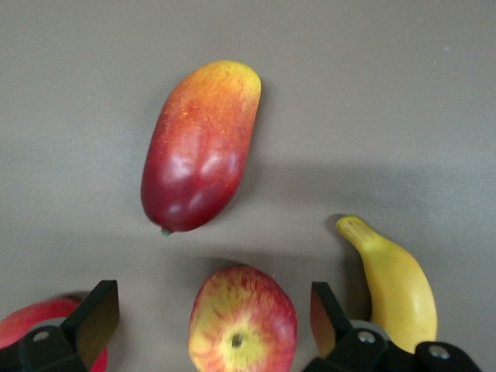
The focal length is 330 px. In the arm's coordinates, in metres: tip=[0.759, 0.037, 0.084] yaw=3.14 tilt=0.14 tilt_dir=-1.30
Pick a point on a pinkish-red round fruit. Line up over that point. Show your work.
Pinkish-red round fruit: pixel (25, 317)
Spot straight below the gripper: (221, 276)
Gap right in the image ≈ -0.128 m
Gap up in the image ≈ -0.024 m
Image right, in the arm's axes = (cos(yaw), sin(yaw)) = (cos(3.14), sin(3.14)) = (-1.000, 0.002)
Image up, in the arm's axes = (-sin(yaw), cos(yaw)) = (-0.002, -1.000)
Move = gap right * image right + gap up * image up = -0.128 * (-1.000, 0.002) + (-0.024) * (-0.002, -1.000) = (0.128, 0.024) m
Goal = tip + move = (0.759, 0.037) + (0.128, 0.024) = (0.887, 0.061) m
Distance to move = sqrt(0.128^2 + 0.024^2) = 0.130 m
Already lined up (within 0.02 m)? 0.130 >= 0.02, so no
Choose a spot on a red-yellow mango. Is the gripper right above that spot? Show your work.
Red-yellow mango: pixel (200, 147)
Spot straight below the gripper: (221, 276)
Gap right in the image ≈ -0.009 m
Gap up in the image ≈ 0.081 m
Image right, in the arm's axes = (cos(yaw), sin(yaw)) = (cos(3.14), sin(3.14)) = (-1.000, 0.002)
Image up, in the arm's axes = (-sin(yaw), cos(yaw)) = (-0.002, -1.000)
Move = gap right * image right + gap up * image up = -0.009 * (-1.000, 0.002) + 0.081 * (-0.002, -1.000) = (0.009, -0.081) m
Goal = tip + move = (0.759, 0.037) + (0.009, -0.081) = (0.768, -0.044) m
Distance to move = sqrt(0.009^2 + (-0.081)^2) = 0.081 m
Lined up (within 0.02 m)? 0.081 >= 0.02, so no
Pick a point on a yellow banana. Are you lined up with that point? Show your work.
Yellow banana: pixel (393, 287)
Spot straight below the gripper: (221, 276)
Gap right in the image ≈ 0.112 m
Gap up in the image ≈ -0.011 m
Image right, in the arm's axes = (cos(yaw), sin(yaw)) = (cos(3.14), sin(3.14)) = (-1.000, 0.002)
Image up, in the arm's axes = (-sin(yaw), cos(yaw)) = (-0.002, -1.000)
Move = gap right * image right + gap up * image up = 0.112 * (-1.000, 0.002) + (-0.011) * (-0.002, -1.000) = (-0.112, 0.011) m
Goal = tip + move = (0.759, 0.037) + (-0.112, 0.011) = (0.647, 0.048) m
Distance to move = sqrt((-0.112)^2 + 0.011^2) = 0.113 m
Lined up (within 0.02 m)? 0.113 >= 0.02, so no
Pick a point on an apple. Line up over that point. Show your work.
Apple: pixel (242, 320)
Spot straight below the gripper: (221, 276)
Gap right in the image ≈ 0.014 m
Gap up in the image ≈ -0.020 m
Image right, in the arm's axes = (cos(yaw), sin(yaw)) = (cos(3.14), sin(3.14)) = (-1.000, 0.002)
Image up, in the arm's axes = (-sin(yaw), cos(yaw)) = (-0.002, -1.000)
Move = gap right * image right + gap up * image up = 0.014 * (-1.000, 0.002) + (-0.020) * (-0.002, -1.000) = (-0.014, 0.020) m
Goal = tip + move = (0.759, 0.037) + (-0.014, 0.020) = (0.745, 0.057) m
Distance to move = sqrt((-0.014)^2 + 0.020^2) = 0.024 m
Already lined up (within 0.02 m)? 0.024 >= 0.02, so no
